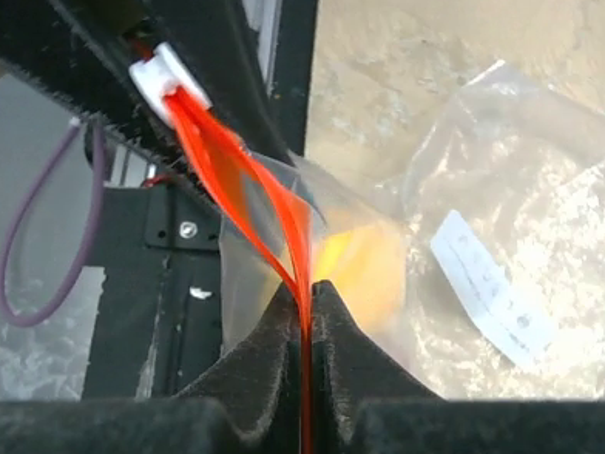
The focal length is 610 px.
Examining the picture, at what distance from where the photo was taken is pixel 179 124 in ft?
0.398

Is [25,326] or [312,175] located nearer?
[312,175]

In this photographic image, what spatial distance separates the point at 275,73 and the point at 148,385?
0.901 feet

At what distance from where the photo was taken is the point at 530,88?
46.2 centimetres

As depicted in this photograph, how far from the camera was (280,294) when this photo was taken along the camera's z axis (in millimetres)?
129

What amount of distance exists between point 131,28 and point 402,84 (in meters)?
0.410

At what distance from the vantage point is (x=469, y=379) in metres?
0.422

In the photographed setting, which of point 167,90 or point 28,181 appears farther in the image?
point 28,181

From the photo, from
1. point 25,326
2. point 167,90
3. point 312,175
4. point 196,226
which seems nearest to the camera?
point 167,90

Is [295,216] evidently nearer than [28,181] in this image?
Yes

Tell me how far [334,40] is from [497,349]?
289 millimetres

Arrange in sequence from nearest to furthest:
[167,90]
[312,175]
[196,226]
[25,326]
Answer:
[167,90], [312,175], [25,326], [196,226]

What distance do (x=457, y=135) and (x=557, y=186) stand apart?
0.274 ft

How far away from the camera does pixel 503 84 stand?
466 millimetres

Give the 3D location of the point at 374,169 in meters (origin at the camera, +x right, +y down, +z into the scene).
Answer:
(0.057, -0.046, 0.483)

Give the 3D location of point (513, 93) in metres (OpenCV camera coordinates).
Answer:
(0.163, -0.103, 0.464)

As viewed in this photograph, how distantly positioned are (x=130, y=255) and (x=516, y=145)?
0.307 metres

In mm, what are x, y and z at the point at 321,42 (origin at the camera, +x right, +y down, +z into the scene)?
(17, -160, 526)

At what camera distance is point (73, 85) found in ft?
0.384

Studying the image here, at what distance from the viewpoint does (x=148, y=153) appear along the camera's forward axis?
13.2 centimetres

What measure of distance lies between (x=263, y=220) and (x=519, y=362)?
0.340 meters

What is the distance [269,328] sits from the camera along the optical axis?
0.354ft

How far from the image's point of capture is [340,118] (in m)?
0.501
